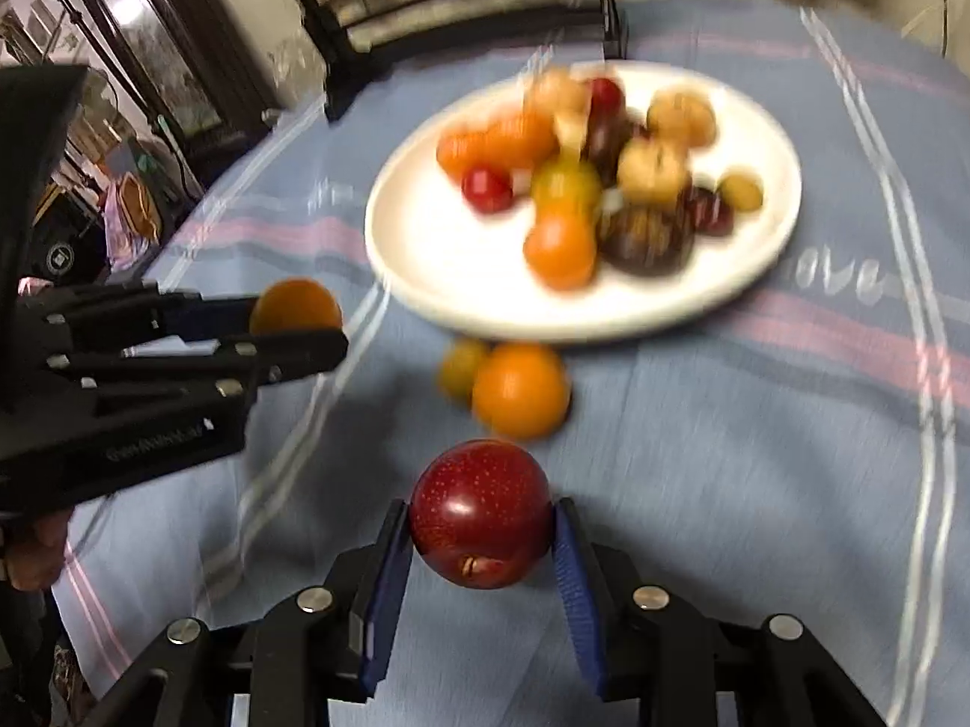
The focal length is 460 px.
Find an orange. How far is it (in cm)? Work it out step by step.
Position in the image: (522, 384)
Edges: (474, 382), (569, 400)
Size in the image = sqrt((569 - 474)^2 + (400 - 382)^2) = 97 px
Real size: about 3.8 cm
Distance from the camera = focal length * real size / size in the image = 460 * 3.8 / 97 = 18.0 cm
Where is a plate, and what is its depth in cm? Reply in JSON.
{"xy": [451, 263], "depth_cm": 25.4}
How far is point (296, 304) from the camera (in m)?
0.159
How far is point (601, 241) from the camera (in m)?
0.204
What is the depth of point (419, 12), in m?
0.401
